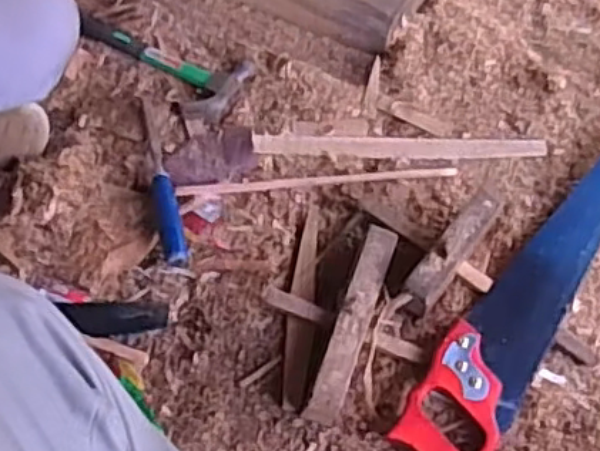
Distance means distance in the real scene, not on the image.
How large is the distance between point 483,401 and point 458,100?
1.152 ft

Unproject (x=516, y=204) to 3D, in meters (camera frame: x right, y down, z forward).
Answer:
(0.223, -0.022, 0.874)

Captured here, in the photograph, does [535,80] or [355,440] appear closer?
[355,440]

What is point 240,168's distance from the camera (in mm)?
898

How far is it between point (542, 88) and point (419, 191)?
0.195m

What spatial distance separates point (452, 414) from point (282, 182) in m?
0.296

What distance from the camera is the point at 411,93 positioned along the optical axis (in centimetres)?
94.8

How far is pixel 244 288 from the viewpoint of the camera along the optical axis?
0.836m

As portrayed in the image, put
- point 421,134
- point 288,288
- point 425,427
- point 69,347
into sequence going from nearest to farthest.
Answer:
point 69,347
point 425,427
point 288,288
point 421,134

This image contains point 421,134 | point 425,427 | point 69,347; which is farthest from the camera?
point 421,134

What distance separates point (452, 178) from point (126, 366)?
0.383 m

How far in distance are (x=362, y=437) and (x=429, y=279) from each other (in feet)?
0.518

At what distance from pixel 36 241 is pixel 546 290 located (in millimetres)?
500

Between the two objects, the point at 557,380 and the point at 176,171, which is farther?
the point at 176,171

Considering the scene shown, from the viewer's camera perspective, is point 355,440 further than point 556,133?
No

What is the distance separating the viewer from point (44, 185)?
2.895ft

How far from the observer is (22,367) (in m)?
0.386

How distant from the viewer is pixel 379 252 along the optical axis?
2.635 feet

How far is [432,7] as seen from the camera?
1009 mm

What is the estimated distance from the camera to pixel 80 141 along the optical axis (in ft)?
3.057

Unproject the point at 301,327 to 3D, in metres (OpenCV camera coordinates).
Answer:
(0.001, 0.097, 0.804)

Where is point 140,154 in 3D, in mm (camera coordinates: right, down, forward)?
(-169, -75, 917)

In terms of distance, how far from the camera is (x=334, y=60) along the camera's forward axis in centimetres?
99.7
